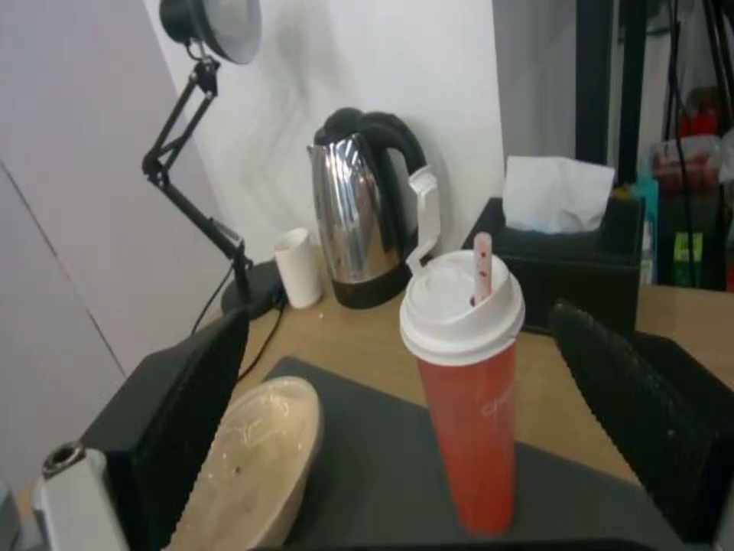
**Question:** distance point (262, 438) and the black tissue box @ (582, 252)
A: 0.41 m B: 0.28 m C: 0.19 m
**Answer:** A

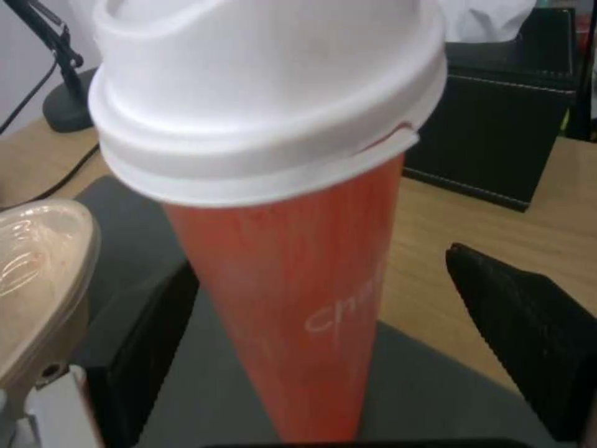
**Question:** distance the black tissue box @ (504, 105) and point (330, 229)
A: 0.14 m B: 0.25 m
**Answer:** B

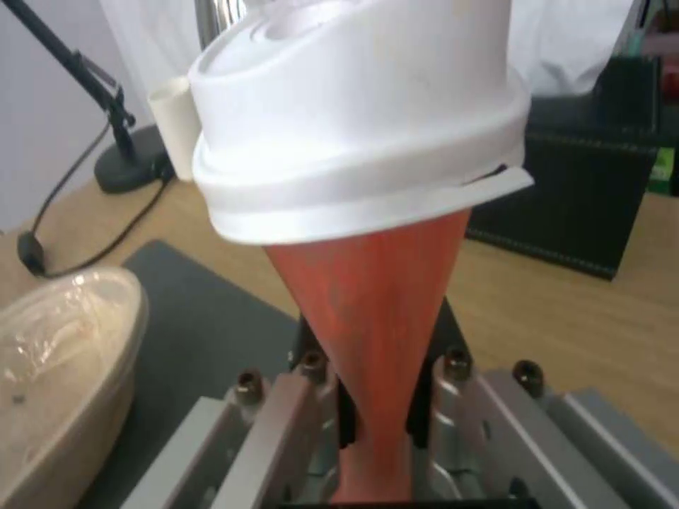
**Question:** distance point (76, 229) and point (603, 167)
A: 1.20 m B: 0.61 m
**Answer:** B

